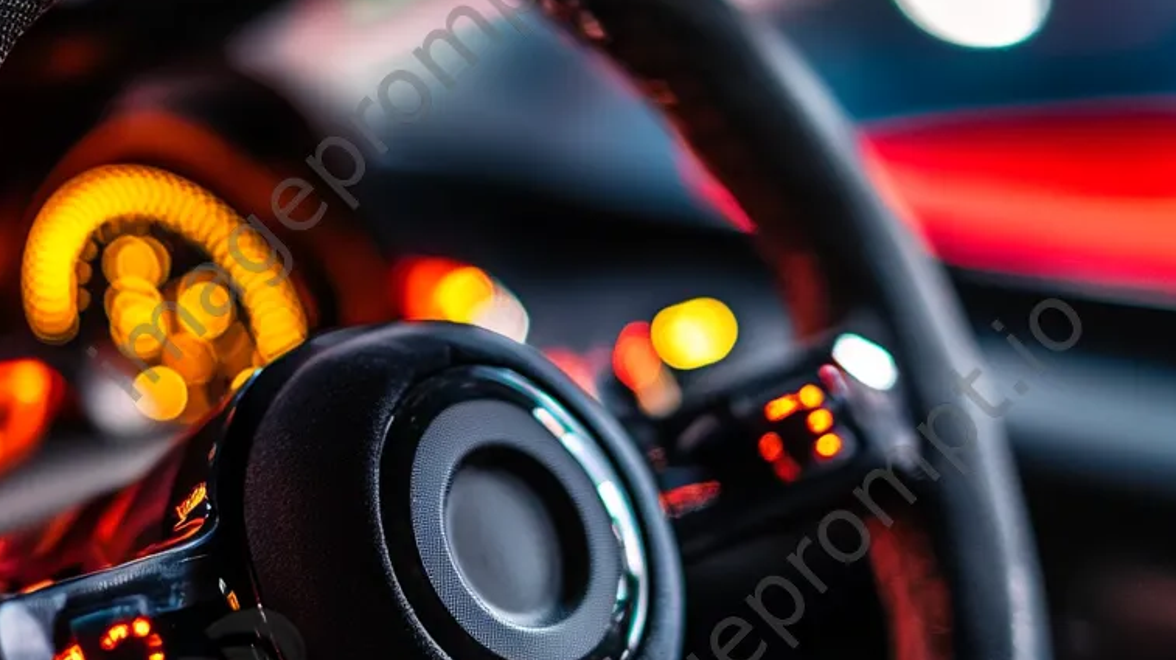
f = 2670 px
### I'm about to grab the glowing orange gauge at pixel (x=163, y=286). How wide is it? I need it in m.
0.085

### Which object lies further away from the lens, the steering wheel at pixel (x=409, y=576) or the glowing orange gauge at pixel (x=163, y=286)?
glowing orange gauge

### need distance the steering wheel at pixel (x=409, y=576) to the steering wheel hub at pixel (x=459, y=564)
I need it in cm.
1.6

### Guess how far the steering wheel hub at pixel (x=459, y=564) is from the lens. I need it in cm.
62.0

